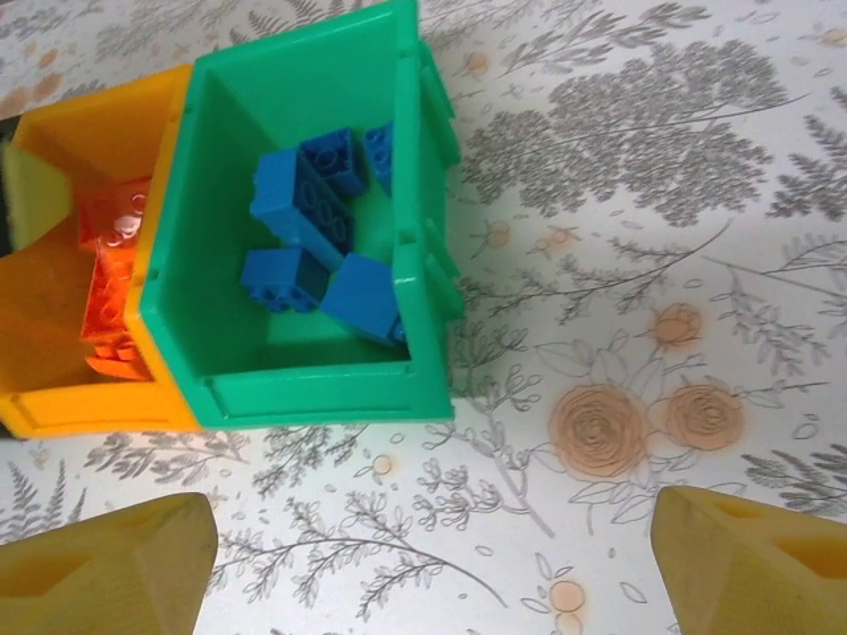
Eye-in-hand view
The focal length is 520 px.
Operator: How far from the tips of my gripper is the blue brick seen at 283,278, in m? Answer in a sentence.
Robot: The distance separating the blue brick seen at 283,278 from the fingertips is 0.179 m.
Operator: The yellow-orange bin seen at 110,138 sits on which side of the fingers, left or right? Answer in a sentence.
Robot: Relative to my fingers, the yellow-orange bin seen at 110,138 is on my left.
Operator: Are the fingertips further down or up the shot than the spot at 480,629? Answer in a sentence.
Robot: In the shot, the fingertips appear further up.
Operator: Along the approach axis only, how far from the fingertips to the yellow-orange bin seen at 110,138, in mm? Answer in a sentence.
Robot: The along-axis distance from the fingertips to the yellow-orange bin seen at 110,138 works out to 245 mm.
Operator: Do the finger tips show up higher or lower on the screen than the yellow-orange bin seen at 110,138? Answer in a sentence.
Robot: The finger tips are lower in the photo.
